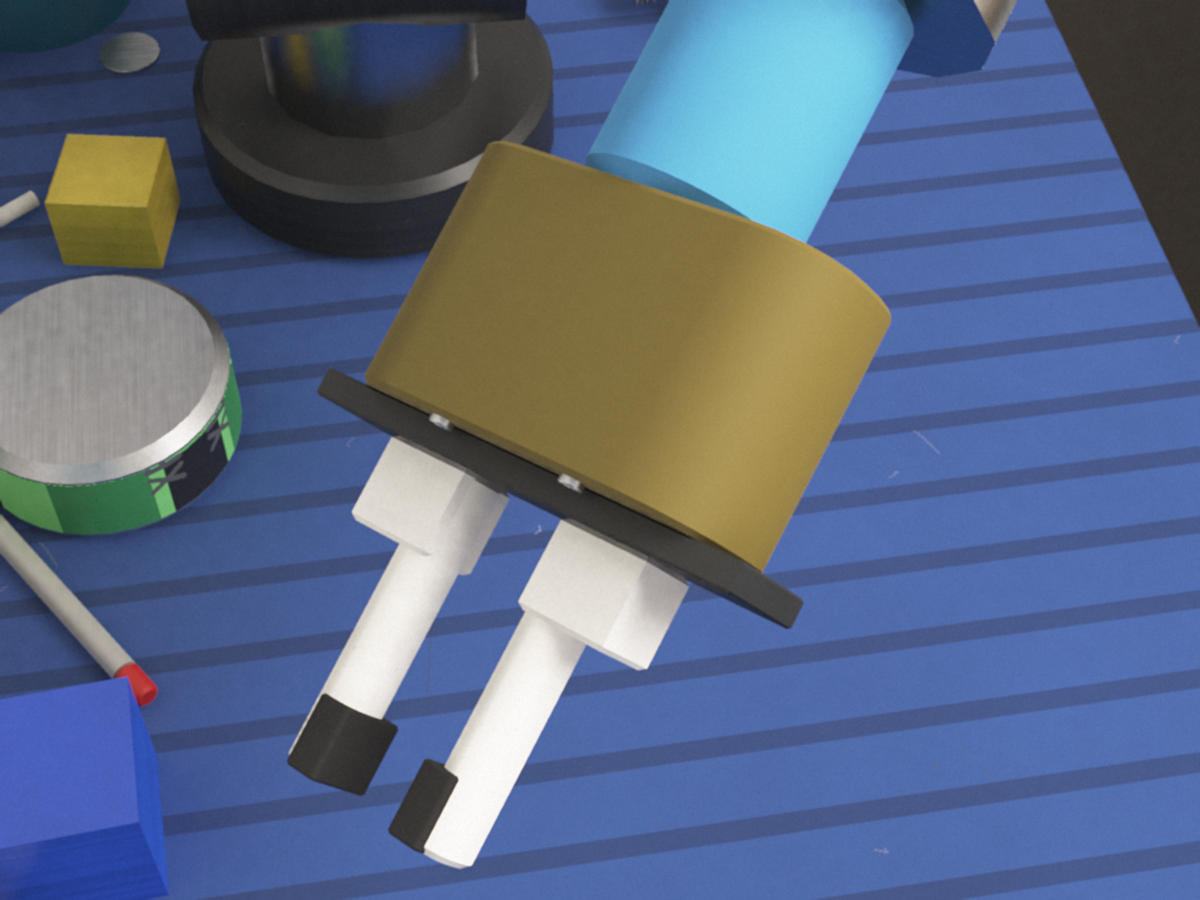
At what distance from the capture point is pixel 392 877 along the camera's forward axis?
1.717 ft

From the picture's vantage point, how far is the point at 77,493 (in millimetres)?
570

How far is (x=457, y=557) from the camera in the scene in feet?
1.193

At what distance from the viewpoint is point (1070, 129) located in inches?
27.88

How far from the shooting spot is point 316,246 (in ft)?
2.164

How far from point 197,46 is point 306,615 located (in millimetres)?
269

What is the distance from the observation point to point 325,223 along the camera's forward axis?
2.130 feet

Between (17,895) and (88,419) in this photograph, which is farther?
(88,419)

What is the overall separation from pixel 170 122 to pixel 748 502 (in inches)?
17.52

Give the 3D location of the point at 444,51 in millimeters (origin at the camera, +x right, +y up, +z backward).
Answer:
(-52, 134, -639)

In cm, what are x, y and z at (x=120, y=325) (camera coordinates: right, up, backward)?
(-15.2, 3.9, -60.0)

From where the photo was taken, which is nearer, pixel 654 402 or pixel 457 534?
pixel 654 402

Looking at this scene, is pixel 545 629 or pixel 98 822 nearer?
pixel 545 629

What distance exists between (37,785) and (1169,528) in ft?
1.138

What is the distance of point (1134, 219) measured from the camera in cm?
68.0

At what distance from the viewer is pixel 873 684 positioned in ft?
1.842

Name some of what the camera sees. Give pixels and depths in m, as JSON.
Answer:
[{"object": "can", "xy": [112, 405], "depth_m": 0.580}, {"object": "coin", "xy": [129, 53], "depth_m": 0.729}]

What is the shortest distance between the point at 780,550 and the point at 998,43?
10.20 inches
